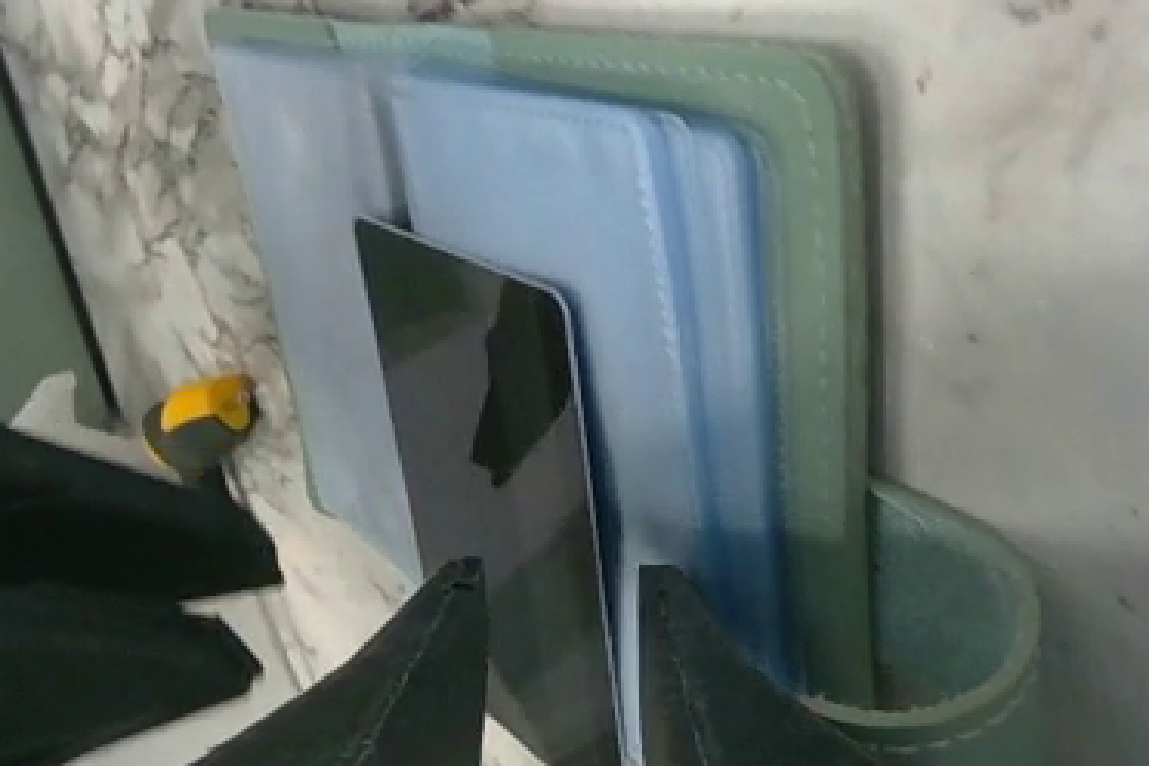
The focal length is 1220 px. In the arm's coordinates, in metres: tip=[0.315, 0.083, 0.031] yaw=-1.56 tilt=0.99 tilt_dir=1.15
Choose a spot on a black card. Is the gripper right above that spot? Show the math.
Black card: pixel (492, 455)
Spot straight below the gripper: (622, 564)
Offset right in the image: about -0.029 m
Offset up in the image: about 0.002 m
Image right, in the arm's axes = (cos(yaw), sin(yaw)) = (cos(-1.56), sin(-1.56)) = (0.011, -1.000)
Image up, in the arm's axes = (-sin(yaw), cos(yaw)) = (1.000, 0.011)
Move = offset right * image right + offset up * image up = -0.029 * (0.011, -1.000) + 0.002 * (1.000, 0.011) = (0.002, 0.029) m
New position = tip + move = (0.315, 0.083) + (0.002, 0.029) = (0.317, 0.112) m
Length of the move = sqrt(0.002^2 + 0.029^2) = 0.029 m
Lined up (within 0.02 m)? 0.029 >= 0.02, so no
